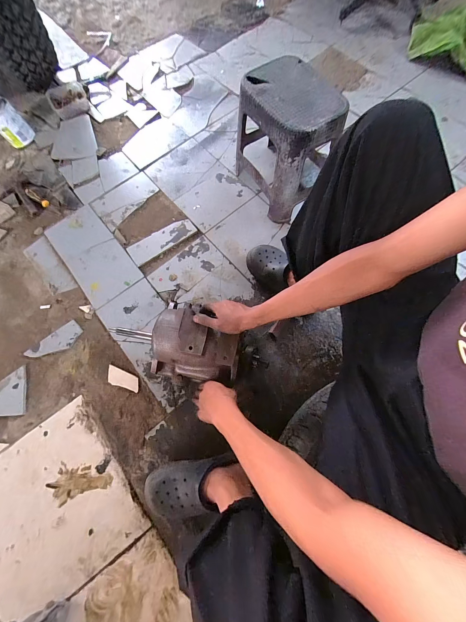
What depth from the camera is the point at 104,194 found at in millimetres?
949

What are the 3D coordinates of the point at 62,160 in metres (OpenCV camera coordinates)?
(-0.684, -0.603, 0.998)

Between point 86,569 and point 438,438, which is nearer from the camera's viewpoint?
point 438,438

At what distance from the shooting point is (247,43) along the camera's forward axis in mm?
1208

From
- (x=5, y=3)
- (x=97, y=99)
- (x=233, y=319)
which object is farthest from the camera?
(x=97, y=99)

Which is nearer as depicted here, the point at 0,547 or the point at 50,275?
the point at 0,547

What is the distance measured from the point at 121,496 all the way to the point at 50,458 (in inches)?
8.84

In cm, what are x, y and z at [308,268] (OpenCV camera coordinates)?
(17.8, -9.9, 59.3)

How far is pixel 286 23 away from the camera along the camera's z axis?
121.9 cm

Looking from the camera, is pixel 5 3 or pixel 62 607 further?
pixel 5 3

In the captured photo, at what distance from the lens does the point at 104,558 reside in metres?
0.62

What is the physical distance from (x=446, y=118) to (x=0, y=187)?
179.1 cm

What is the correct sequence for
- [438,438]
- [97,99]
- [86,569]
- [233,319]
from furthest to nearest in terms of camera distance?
[97,99]
[86,569]
[233,319]
[438,438]

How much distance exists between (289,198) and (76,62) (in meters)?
1.35

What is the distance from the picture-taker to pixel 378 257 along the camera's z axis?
35.4cm

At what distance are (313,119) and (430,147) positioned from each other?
405 mm

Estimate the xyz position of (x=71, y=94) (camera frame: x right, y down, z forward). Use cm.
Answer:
(-69.1, -92.9, 106.9)

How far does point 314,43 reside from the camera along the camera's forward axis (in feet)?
3.98

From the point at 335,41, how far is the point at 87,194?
134.5cm

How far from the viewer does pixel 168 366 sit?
621 mm

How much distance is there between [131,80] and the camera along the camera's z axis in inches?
45.27

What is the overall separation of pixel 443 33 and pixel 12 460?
219.3 cm

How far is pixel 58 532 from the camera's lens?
63.3 cm
